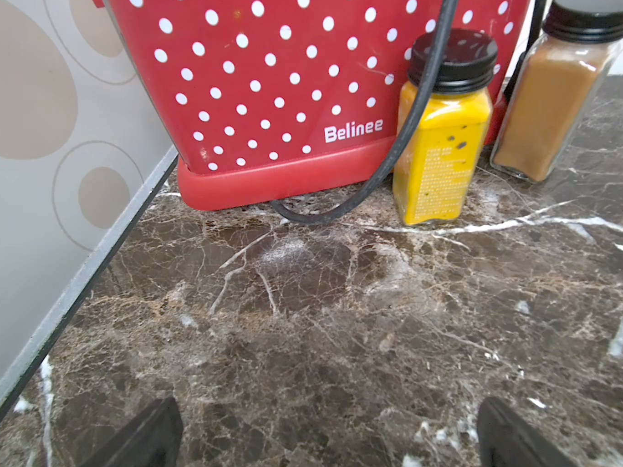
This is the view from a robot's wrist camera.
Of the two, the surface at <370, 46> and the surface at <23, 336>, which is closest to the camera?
Of the surface at <370, 46> and the surface at <23, 336>, the shallower in depth is the surface at <370, 46>.
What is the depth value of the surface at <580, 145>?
The estimated depth of the surface at <580, 145> from the camera is 249 mm.
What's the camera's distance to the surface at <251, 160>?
The range from the camera to the surface at <251, 160> is 224 mm.
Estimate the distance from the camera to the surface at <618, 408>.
The distance between the camera and the surface at <618, 408> comes out to 137 mm.
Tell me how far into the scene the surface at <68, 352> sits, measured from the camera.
From the viewpoint of this photo, the surface at <68, 352> is 201 mm away.
